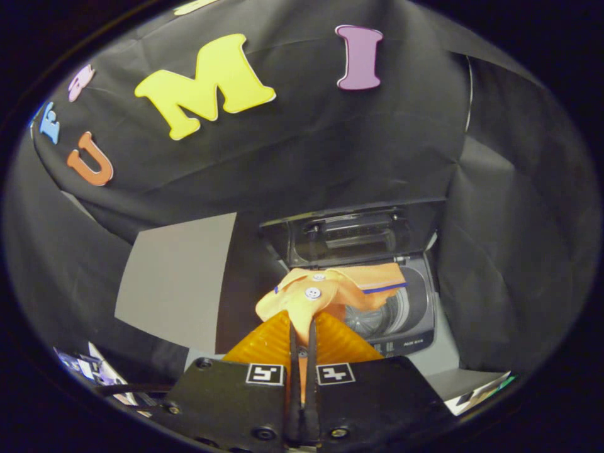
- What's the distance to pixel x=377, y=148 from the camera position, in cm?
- 65.5 cm
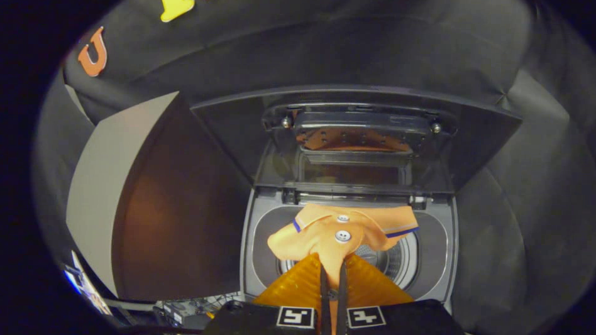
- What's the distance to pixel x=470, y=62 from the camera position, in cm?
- 31.4 cm
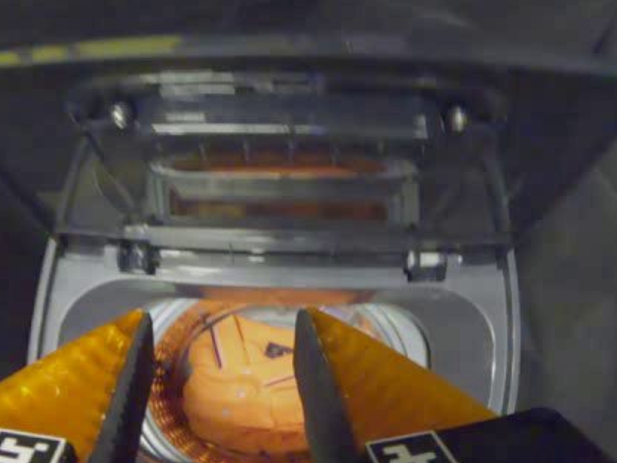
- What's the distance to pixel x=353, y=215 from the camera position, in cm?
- 29.9 cm
